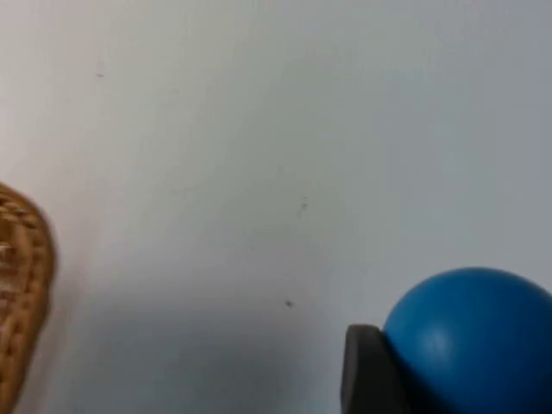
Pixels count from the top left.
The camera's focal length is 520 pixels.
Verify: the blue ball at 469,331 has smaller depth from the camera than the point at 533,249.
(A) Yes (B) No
A
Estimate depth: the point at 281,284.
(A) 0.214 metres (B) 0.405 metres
B
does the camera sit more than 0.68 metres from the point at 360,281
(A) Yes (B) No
B
